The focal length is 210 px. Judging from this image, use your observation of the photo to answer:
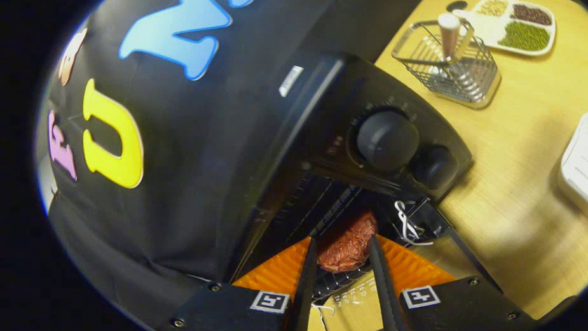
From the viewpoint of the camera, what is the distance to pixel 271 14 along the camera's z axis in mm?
313

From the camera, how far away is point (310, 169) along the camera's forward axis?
118 mm

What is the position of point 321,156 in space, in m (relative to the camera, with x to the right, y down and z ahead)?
(0.015, -0.006, 0.114)

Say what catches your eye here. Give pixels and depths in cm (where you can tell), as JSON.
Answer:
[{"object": "food", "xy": [346, 247], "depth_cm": 19.1}, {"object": "dropped door", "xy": [367, 303]}, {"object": "oven", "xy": [335, 138], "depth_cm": 10.8}]

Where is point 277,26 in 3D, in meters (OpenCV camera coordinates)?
(-0.053, -0.317, 0.328)

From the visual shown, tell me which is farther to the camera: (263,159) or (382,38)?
(382,38)

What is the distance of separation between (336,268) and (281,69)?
40.0 cm

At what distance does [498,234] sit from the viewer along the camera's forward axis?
0.109 metres

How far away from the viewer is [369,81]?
0.091 m

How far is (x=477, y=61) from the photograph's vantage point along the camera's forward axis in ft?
0.421

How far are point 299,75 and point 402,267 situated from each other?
0.153 m

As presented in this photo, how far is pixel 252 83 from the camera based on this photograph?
390mm

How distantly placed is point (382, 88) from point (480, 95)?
16.5 centimetres

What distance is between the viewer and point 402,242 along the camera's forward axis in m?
0.155

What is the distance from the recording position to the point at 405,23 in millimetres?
308

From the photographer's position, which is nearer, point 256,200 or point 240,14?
point 256,200

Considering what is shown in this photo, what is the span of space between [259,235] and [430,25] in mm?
296

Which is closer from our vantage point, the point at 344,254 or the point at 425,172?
the point at 425,172
